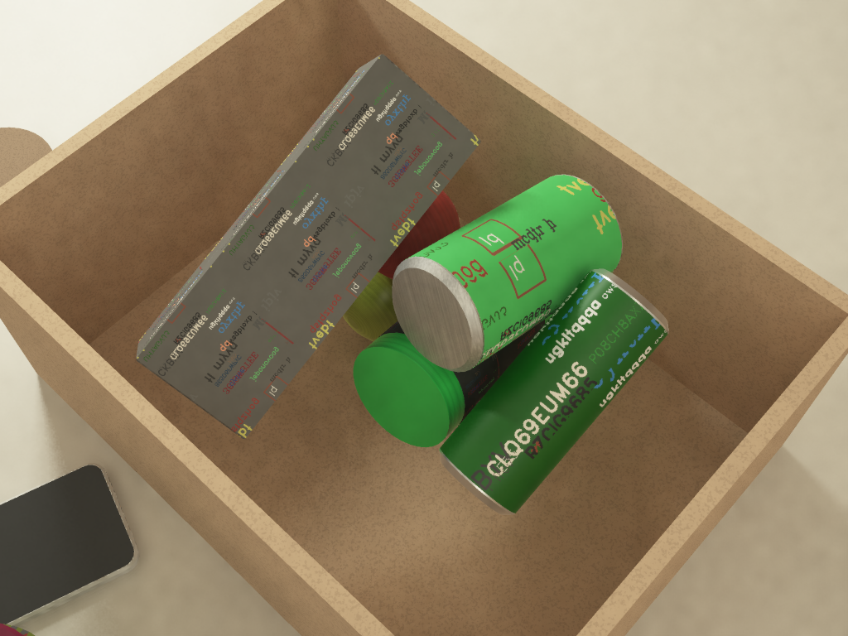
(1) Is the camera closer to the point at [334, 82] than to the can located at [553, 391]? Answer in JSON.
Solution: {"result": false}
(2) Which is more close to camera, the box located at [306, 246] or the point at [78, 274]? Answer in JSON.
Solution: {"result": "box located at [306, 246]"}
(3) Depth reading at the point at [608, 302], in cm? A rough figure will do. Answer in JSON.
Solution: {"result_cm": 56}
